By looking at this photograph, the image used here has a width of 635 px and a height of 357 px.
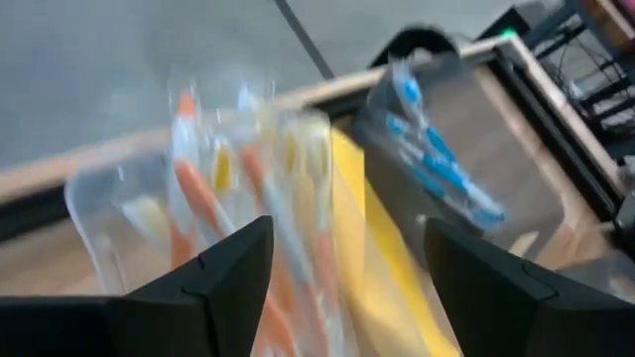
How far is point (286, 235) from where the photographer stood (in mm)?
191

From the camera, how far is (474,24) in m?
2.59

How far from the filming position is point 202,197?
0.482ft

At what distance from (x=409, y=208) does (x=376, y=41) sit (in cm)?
190.7

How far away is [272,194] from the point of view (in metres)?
0.18

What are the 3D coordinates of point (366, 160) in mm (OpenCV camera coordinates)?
(45, -20, 312)

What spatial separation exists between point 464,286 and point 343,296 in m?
0.16

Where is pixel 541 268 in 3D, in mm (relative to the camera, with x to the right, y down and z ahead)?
(48, 19, 70)

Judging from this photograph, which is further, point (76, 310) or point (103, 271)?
point (103, 271)

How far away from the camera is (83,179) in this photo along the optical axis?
144mm

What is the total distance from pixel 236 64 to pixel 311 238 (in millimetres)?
1398

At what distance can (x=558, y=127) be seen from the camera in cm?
53.9

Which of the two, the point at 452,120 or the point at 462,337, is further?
the point at 452,120

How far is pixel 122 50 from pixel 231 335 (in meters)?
1.47

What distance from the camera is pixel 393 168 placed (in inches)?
11.50

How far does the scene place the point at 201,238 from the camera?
16.3 cm

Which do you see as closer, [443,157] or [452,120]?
[443,157]
